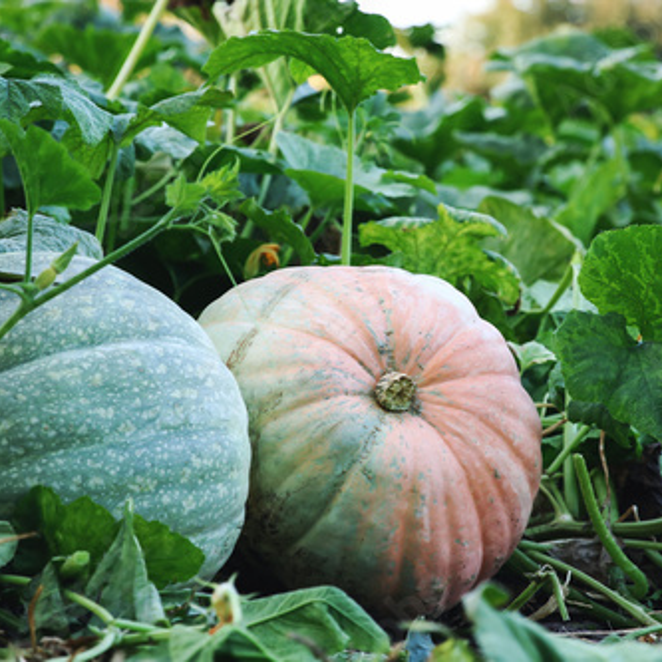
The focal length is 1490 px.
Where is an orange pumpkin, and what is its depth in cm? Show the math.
Location: (378, 434)
Opposite edges: (291, 271), (462, 593)
Apparent size = sqrt((462 - 291)^2 + (593 - 271)^2) = 365 px
Real size ≈ 29.9 cm
Depth = focal length * real size / apparent size = 1490 * 29.9 / 365 = 122.1 cm
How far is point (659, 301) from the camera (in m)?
1.263
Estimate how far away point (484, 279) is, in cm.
146.1
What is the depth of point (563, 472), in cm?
143.2
